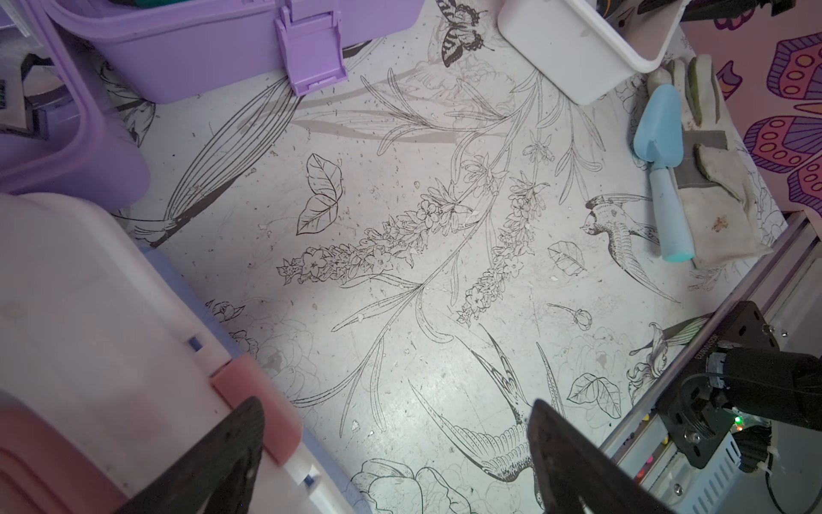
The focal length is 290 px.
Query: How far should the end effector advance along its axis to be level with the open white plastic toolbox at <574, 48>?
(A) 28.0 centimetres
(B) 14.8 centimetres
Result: A
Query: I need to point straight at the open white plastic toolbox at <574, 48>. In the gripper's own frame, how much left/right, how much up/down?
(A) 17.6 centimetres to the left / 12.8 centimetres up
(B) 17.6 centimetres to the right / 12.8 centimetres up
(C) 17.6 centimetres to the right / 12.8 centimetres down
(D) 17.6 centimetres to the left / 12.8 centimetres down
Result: B
